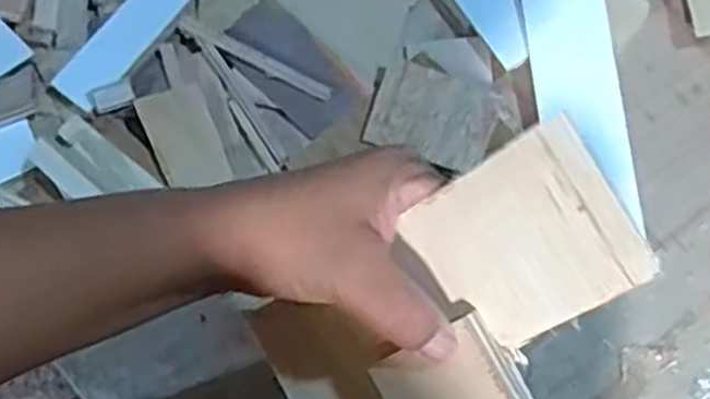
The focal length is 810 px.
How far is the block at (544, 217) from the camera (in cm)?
31.3
